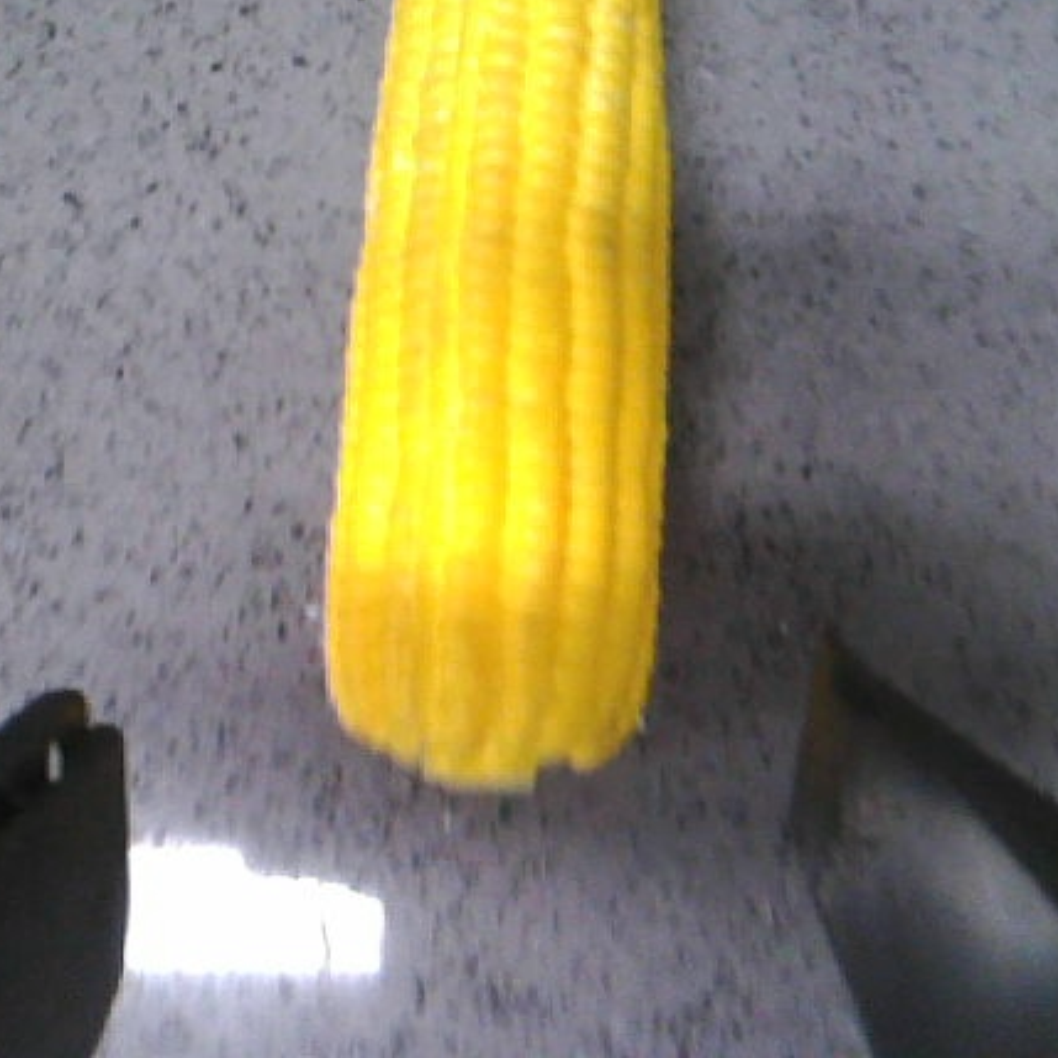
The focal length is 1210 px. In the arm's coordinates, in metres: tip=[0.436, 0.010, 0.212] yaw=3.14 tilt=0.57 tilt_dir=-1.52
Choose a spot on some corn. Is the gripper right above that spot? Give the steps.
Corn: pixel (492, 615)
Spot straight below the gripper: (474, 747)
Offset right in the picture ≈ 0.003 m
Offset up in the picture ≈ 0.018 m
Picture right, in the arm's axes = (cos(yaw), sin(yaw)) = (cos(3.14), sin(3.14)) = (-1.000, 0.002)
Picture up, in the arm's axes = (-sin(yaw), cos(yaw)) = (-0.002, -1.000)
Move = offset right × picture right + offset up × picture up = 0.003 × (-1.000, 0.002) + 0.018 × (-0.002, -1.000) = (-0.003, -0.018) m
Goal = tip + move = (0.436, 0.010) + (-0.003, -0.018) = (0.433, -0.008) m
Distance to move = √((-0.003)² + (-0.018)²) = 0.018 m
Lined up (within 0.02 m)? 0.018 < 0.02, so yes
